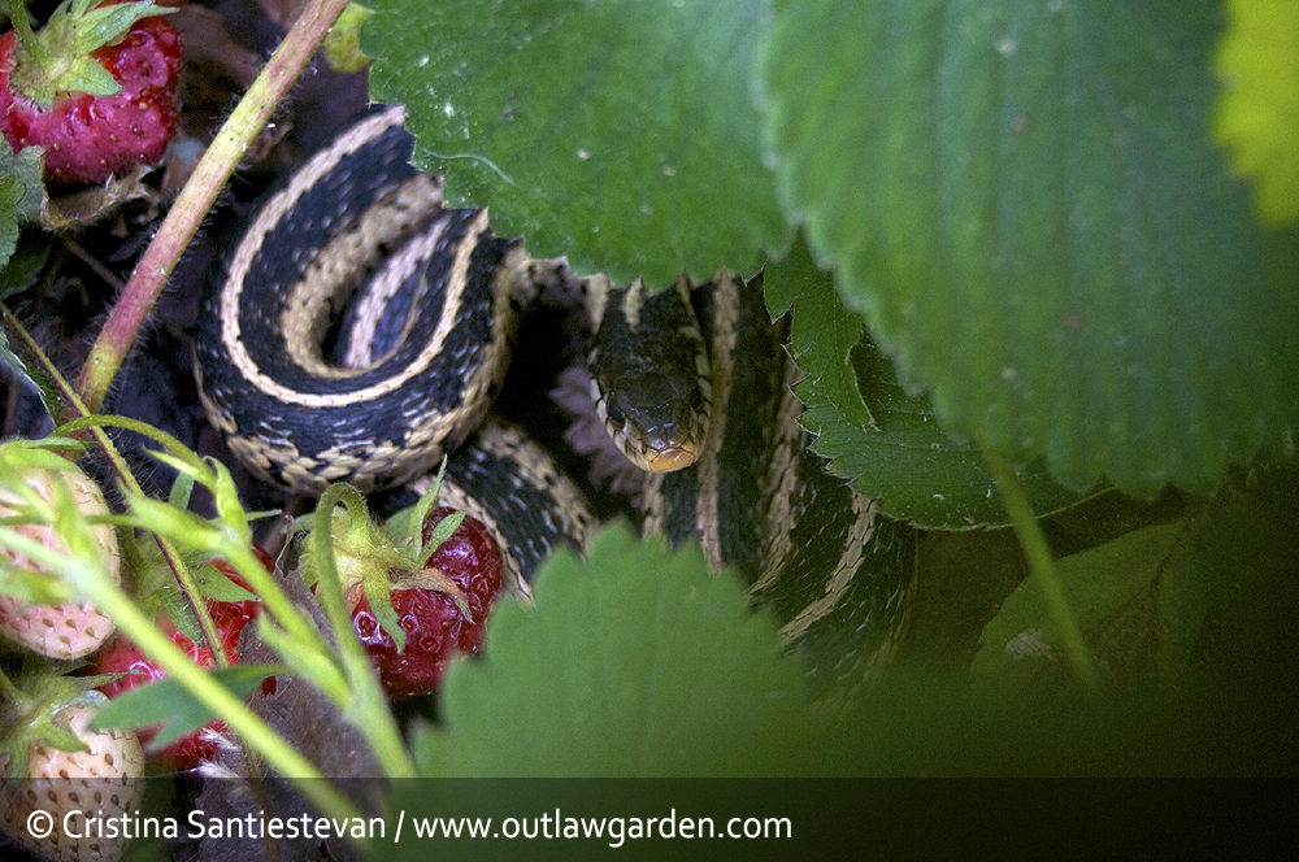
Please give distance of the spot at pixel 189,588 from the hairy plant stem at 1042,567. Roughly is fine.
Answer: 127mm
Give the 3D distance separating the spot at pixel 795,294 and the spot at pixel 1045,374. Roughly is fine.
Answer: 51mm
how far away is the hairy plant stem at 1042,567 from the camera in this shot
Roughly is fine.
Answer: 177mm
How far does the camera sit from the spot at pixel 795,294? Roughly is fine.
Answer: 193mm
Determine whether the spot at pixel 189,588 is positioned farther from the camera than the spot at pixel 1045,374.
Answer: yes
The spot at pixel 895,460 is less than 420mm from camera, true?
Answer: yes
